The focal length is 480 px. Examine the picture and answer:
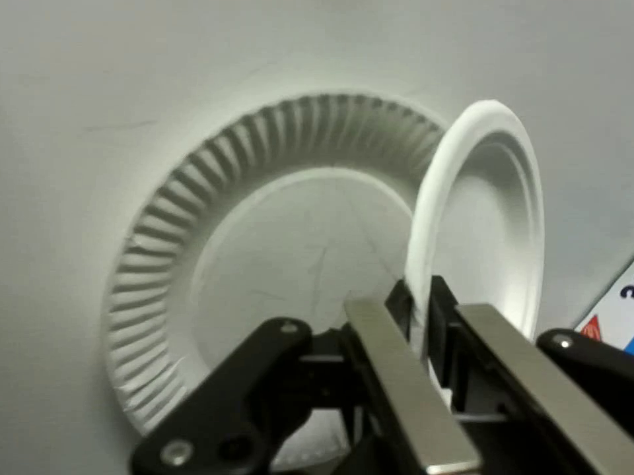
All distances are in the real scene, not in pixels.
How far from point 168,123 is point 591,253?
1.055 feet

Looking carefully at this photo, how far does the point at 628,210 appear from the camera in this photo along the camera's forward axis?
0.366 metres

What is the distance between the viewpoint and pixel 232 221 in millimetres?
240

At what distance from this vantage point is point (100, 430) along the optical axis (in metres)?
0.257

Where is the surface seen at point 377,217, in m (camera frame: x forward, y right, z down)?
(0.272, 0.034, -0.011)

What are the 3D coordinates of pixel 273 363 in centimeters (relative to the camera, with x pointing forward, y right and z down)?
(10.7, -1.0, 2.8)

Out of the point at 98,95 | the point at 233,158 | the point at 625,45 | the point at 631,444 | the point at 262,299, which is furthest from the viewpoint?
the point at 625,45

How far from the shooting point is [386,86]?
24.4 cm

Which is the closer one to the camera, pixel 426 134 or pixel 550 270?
pixel 426 134

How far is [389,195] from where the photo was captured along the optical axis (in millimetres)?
269

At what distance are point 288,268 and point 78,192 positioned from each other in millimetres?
108

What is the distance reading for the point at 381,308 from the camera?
0.442 ft

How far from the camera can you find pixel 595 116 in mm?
309

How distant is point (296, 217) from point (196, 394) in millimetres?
163

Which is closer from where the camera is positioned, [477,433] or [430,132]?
[477,433]

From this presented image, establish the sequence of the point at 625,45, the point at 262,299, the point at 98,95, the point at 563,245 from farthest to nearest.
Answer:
1. the point at 563,245
2. the point at 625,45
3. the point at 262,299
4. the point at 98,95

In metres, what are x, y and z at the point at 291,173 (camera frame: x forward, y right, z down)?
(0.243, -0.013, -0.032)

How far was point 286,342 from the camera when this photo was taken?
115 mm

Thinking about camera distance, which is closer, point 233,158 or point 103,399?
point 233,158

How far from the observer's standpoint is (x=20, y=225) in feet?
0.675

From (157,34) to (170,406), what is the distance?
18.4cm

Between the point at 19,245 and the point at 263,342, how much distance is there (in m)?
0.148
